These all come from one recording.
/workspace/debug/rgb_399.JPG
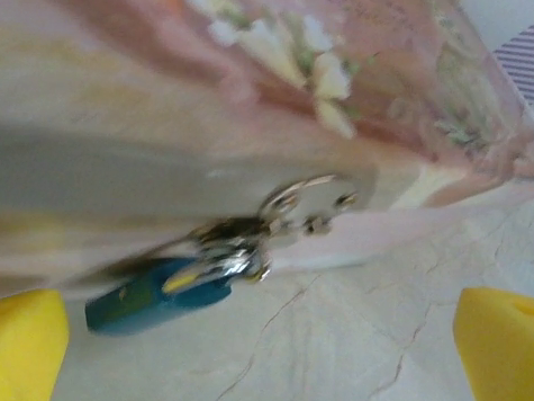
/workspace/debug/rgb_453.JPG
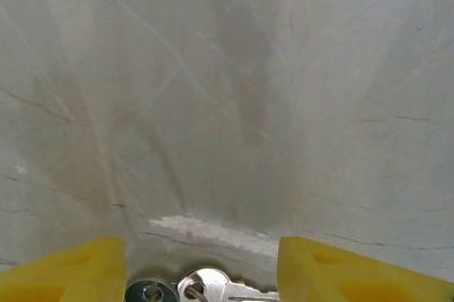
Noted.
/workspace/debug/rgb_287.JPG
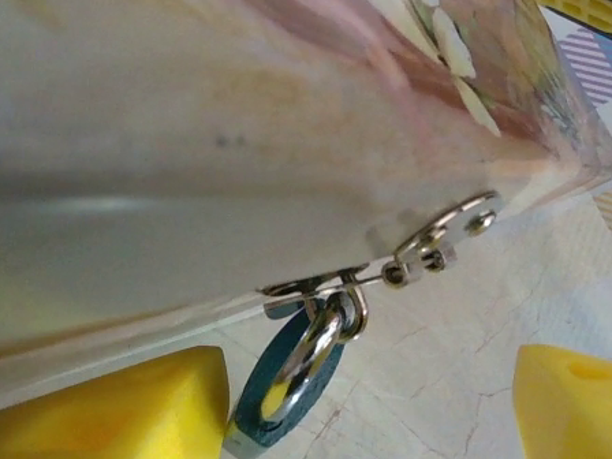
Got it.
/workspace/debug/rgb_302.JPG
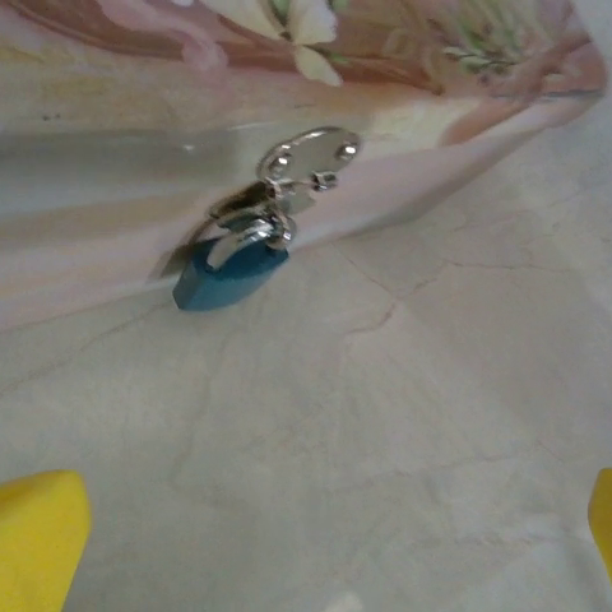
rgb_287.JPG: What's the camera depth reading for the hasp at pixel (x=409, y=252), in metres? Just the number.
0.081
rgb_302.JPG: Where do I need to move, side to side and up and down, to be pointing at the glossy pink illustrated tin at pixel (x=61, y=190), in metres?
0.038 left / 0.057 up
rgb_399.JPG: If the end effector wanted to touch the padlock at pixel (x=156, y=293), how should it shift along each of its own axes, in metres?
0.021 left / 0.006 up / 0.001 back
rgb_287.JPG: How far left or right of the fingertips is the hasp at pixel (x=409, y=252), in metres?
0.006 right
